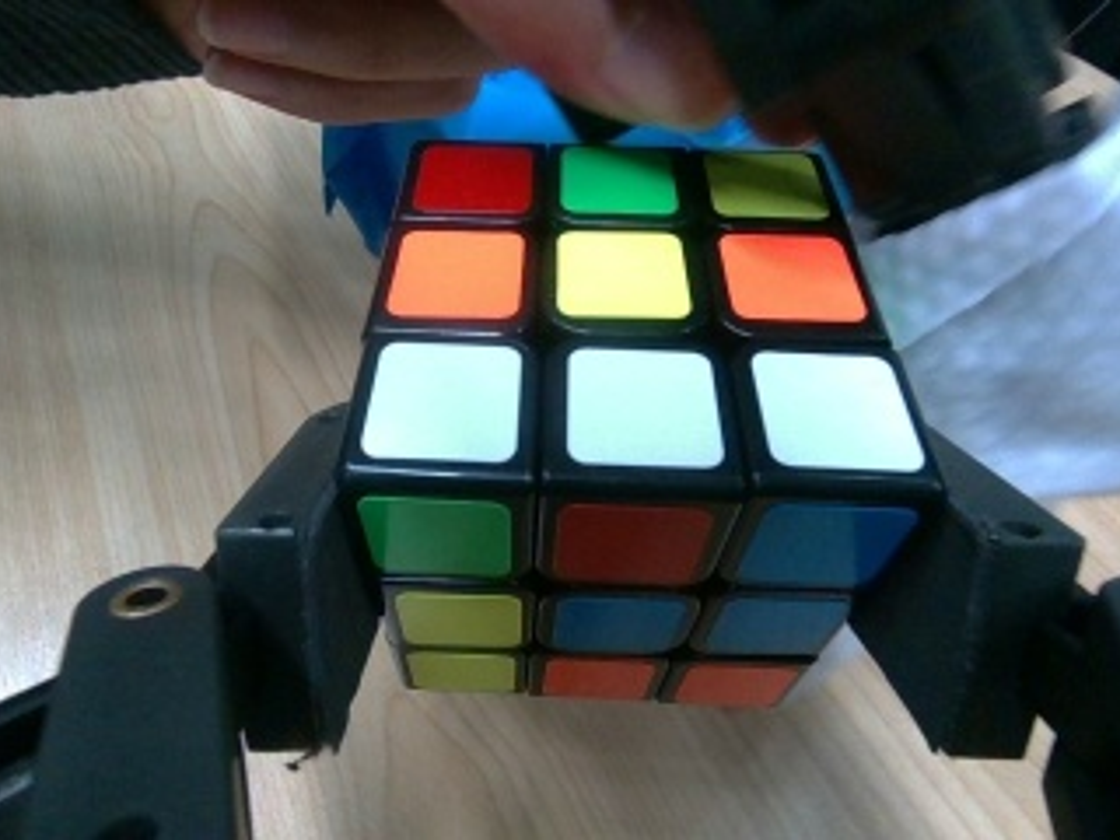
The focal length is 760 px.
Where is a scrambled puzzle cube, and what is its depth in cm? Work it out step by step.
Location: (638, 463)
Edges: (352, 418), (923, 432)
Size in the image = sqrt((923 - 352)^2 + (432 - 418)^2) = 571 px
Physical size ≈ 5.4 cm
Depth = focal length * physical size / size in the image = 760 * 5.4 / 571 = 7.2 cm
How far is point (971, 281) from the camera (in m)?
0.098
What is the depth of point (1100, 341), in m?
0.099
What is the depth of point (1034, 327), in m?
0.100
